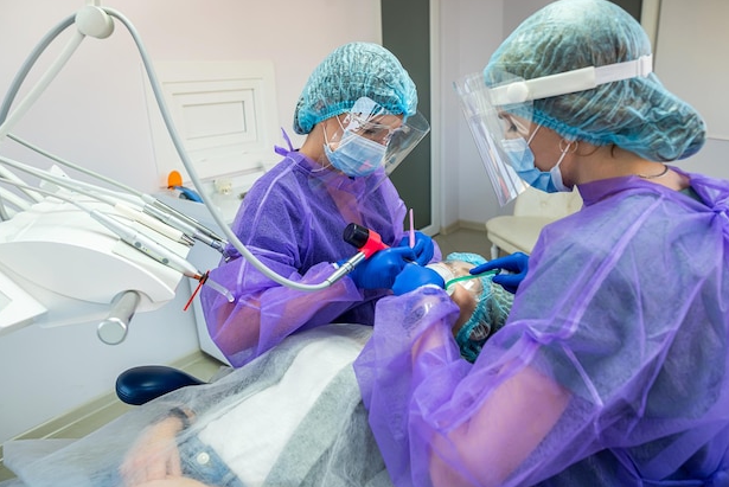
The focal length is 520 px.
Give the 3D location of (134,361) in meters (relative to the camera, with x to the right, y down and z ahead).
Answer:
(-0.95, 0.49, 2.17)

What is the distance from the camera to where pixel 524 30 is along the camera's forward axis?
31.7 inches

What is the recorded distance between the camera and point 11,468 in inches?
35.8

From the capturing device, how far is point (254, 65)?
93.8 inches

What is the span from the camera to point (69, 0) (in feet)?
5.82

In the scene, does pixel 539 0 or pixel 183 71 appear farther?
pixel 539 0

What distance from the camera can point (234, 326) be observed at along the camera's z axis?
111 centimetres

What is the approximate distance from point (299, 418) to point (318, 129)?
0.66 m

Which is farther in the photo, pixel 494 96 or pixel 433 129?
pixel 433 129

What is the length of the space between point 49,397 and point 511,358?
6.20ft

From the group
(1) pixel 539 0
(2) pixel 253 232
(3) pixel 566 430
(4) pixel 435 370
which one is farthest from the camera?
(1) pixel 539 0

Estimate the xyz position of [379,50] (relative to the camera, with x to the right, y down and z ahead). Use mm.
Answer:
(35, -443, 1204)

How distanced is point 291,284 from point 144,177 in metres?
1.49

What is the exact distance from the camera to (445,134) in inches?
150

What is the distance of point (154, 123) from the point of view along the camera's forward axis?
82.8 inches

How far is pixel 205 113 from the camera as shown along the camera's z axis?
2.25 m

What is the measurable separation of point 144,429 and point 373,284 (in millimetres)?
504

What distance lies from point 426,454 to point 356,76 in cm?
78

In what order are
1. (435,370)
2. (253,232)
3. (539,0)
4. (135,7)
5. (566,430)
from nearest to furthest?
(566,430), (435,370), (253,232), (135,7), (539,0)

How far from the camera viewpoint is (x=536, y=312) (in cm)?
70

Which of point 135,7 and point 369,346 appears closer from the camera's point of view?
point 369,346

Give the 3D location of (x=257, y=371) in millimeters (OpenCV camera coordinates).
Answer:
(-214, 257, 1052)

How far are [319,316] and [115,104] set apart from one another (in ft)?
4.47
